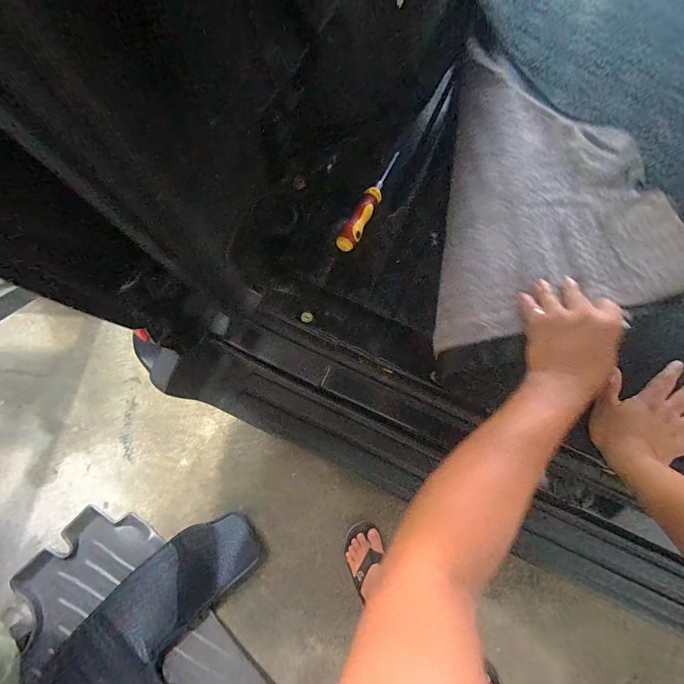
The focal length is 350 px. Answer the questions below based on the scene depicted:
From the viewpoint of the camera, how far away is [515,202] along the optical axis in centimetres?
48.9

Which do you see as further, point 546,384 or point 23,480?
point 23,480

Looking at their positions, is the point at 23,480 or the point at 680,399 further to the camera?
the point at 23,480

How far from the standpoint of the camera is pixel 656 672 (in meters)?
1.07

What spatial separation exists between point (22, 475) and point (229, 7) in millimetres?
1393

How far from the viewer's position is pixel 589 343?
0.38 m

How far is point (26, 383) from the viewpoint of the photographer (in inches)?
46.09

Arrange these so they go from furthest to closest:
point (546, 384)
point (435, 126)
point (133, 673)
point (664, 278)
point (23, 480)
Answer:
point (23, 480) > point (133, 673) > point (435, 126) > point (664, 278) > point (546, 384)

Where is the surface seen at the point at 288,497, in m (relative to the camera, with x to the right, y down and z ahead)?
(-0.163, 0.474, 1.081)

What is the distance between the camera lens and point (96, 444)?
3.740ft

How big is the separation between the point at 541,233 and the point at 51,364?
1422mm

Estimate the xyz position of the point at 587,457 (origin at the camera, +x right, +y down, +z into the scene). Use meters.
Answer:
(0.350, 0.165, 0.505)

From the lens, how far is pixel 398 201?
0.59m

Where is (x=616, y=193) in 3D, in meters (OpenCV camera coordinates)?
(0.379, -0.205, 0.489)

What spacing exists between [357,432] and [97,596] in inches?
39.99

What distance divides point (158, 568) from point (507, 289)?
1211 mm

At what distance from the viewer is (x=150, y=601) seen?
3.376 ft

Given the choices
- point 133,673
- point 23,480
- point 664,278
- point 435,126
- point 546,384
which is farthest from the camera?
point 23,480

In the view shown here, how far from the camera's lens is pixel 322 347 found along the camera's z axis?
570 mm

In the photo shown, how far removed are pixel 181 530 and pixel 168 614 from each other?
0.22 meters

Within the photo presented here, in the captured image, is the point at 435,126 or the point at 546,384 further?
the point at 435,126

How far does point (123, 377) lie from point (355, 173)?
0.98 m

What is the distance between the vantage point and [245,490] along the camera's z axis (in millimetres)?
1093
